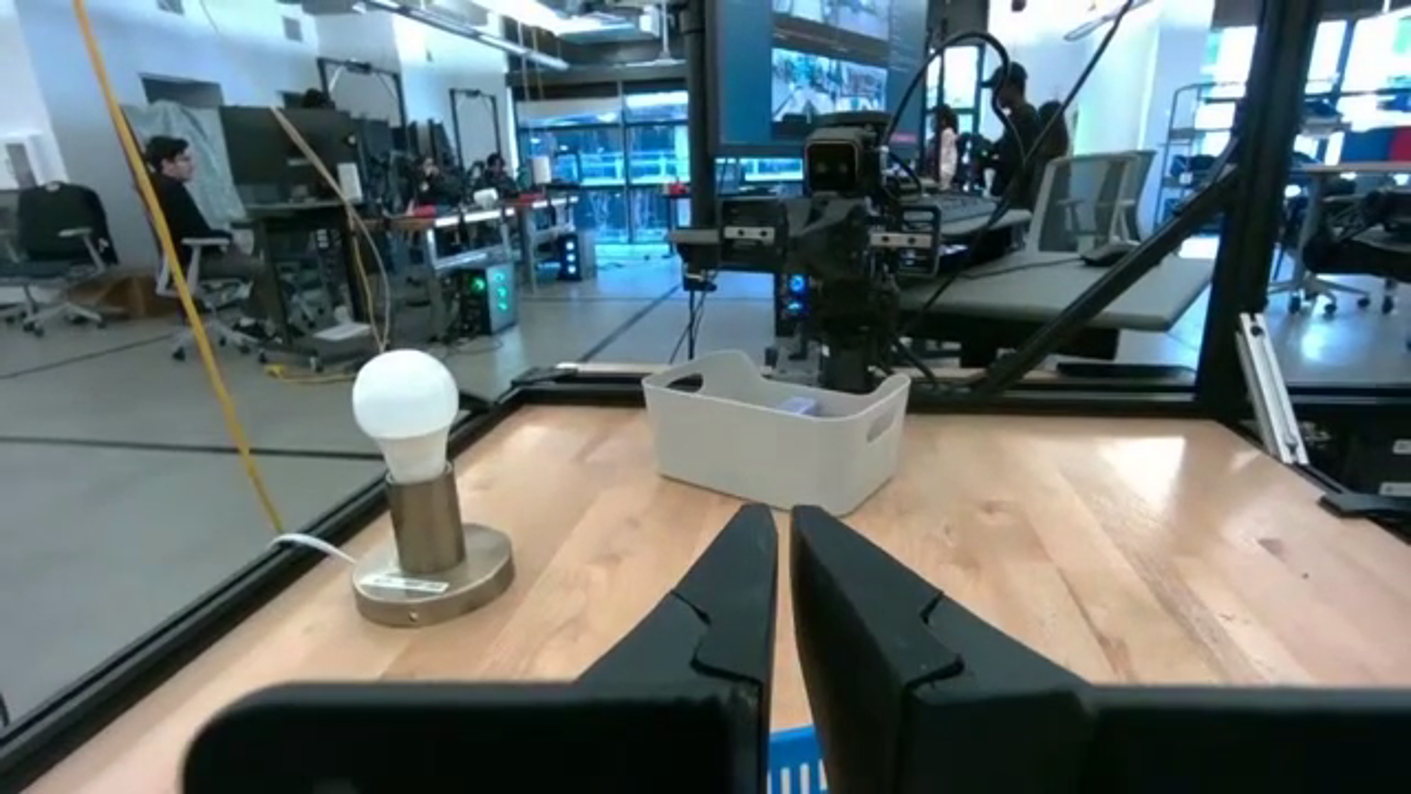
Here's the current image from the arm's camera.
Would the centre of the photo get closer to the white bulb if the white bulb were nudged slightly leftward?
no

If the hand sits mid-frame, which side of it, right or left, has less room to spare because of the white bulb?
left

